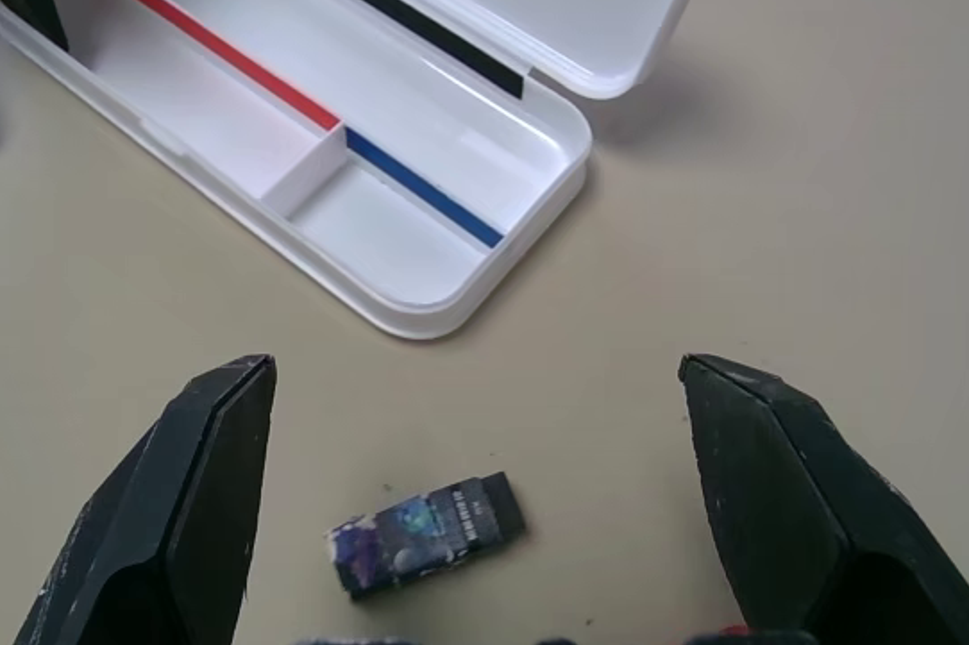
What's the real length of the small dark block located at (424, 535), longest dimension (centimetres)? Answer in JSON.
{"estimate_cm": 4.4}
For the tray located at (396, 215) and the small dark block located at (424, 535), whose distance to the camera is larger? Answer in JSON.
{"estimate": "tray"}
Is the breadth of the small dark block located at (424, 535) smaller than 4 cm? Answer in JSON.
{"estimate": true}
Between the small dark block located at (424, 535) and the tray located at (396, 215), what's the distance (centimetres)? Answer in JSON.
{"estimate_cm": 9.0}
